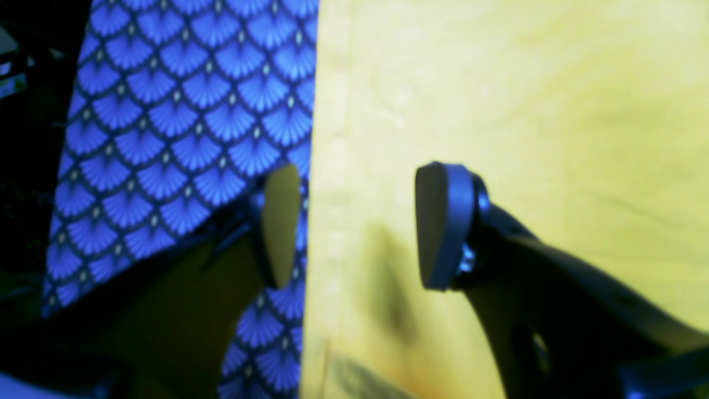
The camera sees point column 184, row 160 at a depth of 196 mm.
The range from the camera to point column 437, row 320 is 161 mm.
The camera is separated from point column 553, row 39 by 168 mm.
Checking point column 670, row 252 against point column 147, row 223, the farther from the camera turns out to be point column 147, row 223.
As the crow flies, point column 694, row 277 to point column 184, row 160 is 293 mm.
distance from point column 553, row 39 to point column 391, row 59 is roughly 92 mm
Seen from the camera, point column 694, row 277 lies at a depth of 145 mm.
